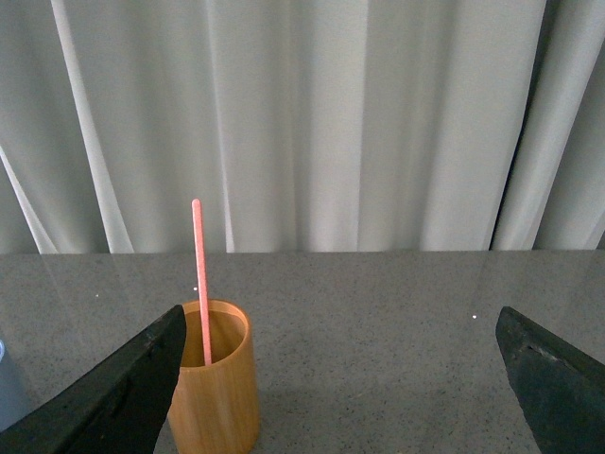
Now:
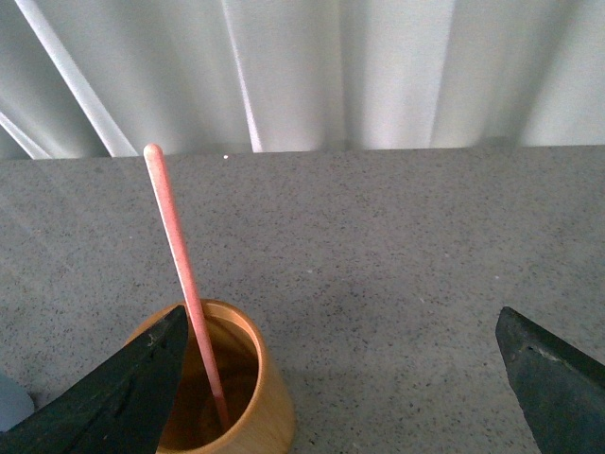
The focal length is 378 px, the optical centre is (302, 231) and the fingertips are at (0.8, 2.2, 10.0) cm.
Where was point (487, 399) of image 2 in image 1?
[401, 401]
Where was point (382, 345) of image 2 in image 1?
[325, 372]
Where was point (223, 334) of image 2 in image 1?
[215, 328]
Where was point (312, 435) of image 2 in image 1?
[272, 433]
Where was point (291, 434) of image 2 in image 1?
[257, 431]
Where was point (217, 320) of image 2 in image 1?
[215, 314]
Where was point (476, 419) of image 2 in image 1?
[394, 414]
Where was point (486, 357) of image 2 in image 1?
[399, 375]
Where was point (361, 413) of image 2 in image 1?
[310, 416]
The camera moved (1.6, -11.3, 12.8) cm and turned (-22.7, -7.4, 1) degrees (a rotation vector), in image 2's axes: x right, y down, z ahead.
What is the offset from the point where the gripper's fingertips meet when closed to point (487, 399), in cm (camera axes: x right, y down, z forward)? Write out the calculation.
In image 1: (401, 401)
Lens distortion: small
Without the rotation = (401, 401) rotated by (22.7, 7.4, -1) degrees = (446, 242)
Parallax in y = 242 - 399 = -157 px
Pixels from centre = 242 - 231 = 11 px
Depth = (focal length × move down - pixels from centre × move ahead) / parallax = (378 × (-11.3) - 11 × 12.8) / (-157) = (-4271.4 - 140.8) / (-157) = -4412.2 / (-157) = 28.1 cm
Right of the camera ≈ 13.9 cm
Down from the camera ≈ 12.6 cm
Offset = (right, down, depth) - fingertips = (13.9, 12.6, 28.1) - (0.8, 2.2, 10.0) = (13.1, 10.4, 18.1) cm
Would closing now pinch that exact spot? no
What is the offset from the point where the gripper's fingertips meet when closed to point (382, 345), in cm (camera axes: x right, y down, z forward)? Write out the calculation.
In image 1: (325, 372)
Lens distortion: small
Without the rotation = (325, 372) rotated by (22.7, 7.4, -1) degrees = (373, 216)
Parallax in y = 216 - 345 = -129 px
Pixels from centre = 216 - 231 = -15 px
Depth = (focal length × move down - pixels from centre × move ahead) / parallax = (378 × (-11.3) - (-15) × 12.8) / (-129) = (-4271.4 - (-192)) / (-129) = -4079.4 / (-129) = 31.6 cm
Right of the camera = (x - centre x) × depth / focal length = (382 - 302) × 31.6 / 378 = 6.7 cm
Down from the camera = (y - centre y) × depth / focal length = (345 - 231) × 31.6 / 378 = 9.5 cm
Offset = (right, down, depth) - fingertips = (6.7, 9.5, 31.6) - (0.8, 2.2, 10.0) = (5.9, 7.3, 21.6) cm
Would closing now pinch that exact spot? no
